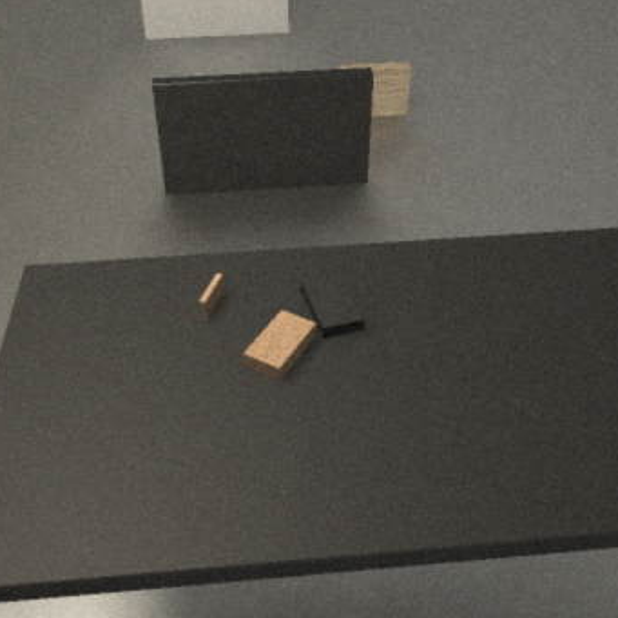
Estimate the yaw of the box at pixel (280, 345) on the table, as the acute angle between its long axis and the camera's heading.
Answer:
29°
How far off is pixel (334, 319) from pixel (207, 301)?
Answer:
17.8 centimetres
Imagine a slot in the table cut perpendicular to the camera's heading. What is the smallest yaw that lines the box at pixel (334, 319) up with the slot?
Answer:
73°
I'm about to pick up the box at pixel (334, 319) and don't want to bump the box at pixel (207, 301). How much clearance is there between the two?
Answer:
11.3 centimetres
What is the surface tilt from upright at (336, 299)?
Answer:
90°
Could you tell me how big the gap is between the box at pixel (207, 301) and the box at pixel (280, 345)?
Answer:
9.5 centimetres
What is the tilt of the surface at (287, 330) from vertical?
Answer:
90°
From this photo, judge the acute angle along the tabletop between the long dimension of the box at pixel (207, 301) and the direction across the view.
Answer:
73°
